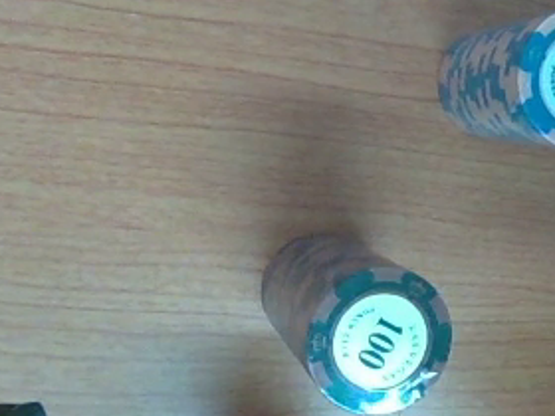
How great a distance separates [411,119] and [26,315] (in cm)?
13.8

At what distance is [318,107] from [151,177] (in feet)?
0.19

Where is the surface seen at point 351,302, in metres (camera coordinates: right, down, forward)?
(0.019, 0.024, 0.199)

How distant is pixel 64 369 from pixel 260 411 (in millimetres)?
64

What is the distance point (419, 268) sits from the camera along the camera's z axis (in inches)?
10.74

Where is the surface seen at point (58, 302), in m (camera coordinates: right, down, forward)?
(-0.067, 0.029, 0.257)

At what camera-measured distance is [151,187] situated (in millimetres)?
256

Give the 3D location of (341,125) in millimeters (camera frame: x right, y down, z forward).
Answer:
(22, -28, 263)

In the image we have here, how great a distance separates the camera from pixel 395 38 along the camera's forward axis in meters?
0.26

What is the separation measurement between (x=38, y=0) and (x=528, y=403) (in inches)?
8.62

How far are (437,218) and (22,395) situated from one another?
145mm

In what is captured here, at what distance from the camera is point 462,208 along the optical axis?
272 millimetres

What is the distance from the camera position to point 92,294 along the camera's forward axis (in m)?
0.26

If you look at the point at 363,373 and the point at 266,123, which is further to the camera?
the point at 266,123

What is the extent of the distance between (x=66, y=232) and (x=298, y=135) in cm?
7.9

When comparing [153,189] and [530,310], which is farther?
[530,310]

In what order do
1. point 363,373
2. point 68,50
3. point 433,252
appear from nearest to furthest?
point 363,373 < point 68,50 < point 433,252

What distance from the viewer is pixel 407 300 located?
0.20 meters

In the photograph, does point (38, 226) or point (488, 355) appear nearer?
point (38, 226)

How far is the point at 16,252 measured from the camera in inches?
9.96

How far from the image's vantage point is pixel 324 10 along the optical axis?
0.26 m

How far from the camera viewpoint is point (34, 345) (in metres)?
0.26

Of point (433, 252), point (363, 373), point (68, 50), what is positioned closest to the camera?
point (363, 373)
